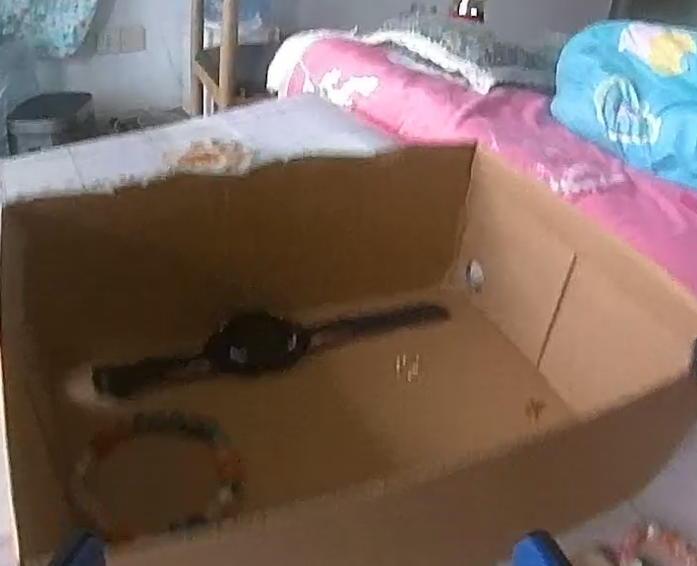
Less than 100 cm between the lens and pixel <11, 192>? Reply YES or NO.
YES

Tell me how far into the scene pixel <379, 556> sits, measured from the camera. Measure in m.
approx. 0.191 m

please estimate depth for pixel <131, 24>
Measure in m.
approx. 1.821 m

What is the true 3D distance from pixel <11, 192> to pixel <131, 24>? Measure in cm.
approx. 154.2 cm

